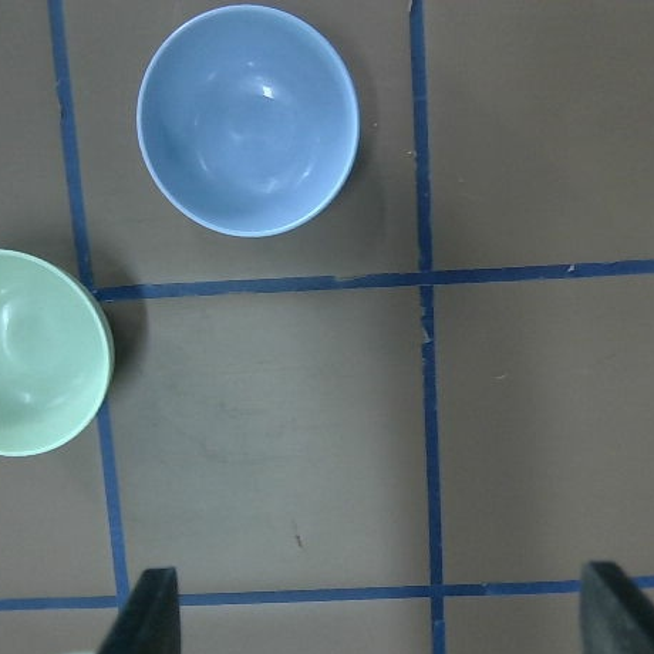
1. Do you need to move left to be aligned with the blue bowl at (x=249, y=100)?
Yes.
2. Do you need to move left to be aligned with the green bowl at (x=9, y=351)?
Yes.
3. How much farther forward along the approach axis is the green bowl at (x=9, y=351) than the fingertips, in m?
Ignoring sideways offset, the green bowl at (x=9, y=351) is ahead of the fingertips along the tool axis by 0.311 m.
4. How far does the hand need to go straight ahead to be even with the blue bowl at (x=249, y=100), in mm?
The gripper's remaining advance to be level with the blue bowl at (x=249, y=100) is 301 mm.
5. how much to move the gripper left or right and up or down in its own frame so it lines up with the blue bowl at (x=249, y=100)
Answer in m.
In the gripper frame, pointing the fingers straight at the blue bowl at (x=249, y=100) calls for a shift of 0.064 m to the left and 0.187 m up.
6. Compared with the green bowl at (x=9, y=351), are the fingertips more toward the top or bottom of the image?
The fingertips are closer to the bottom edge than the green bowl at (x=9, y=351).
